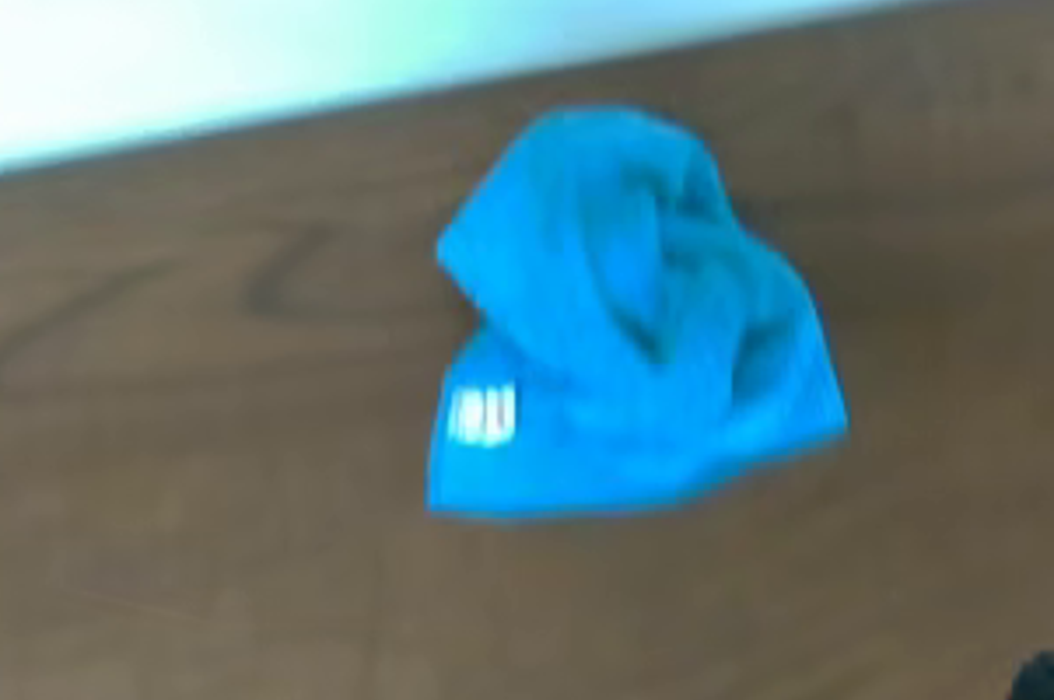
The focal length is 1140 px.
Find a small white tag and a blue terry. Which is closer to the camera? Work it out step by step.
Small white tag: pixel (477, 404), depth: about 47.0 cm
Blue terry: pixel (642, 379), depth: about 42.7 cm
Depths: 42.7 < 47.0
Closer to the camera: blue terry
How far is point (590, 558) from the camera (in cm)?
45.3
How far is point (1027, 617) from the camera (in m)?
0.433
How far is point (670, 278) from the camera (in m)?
0.447
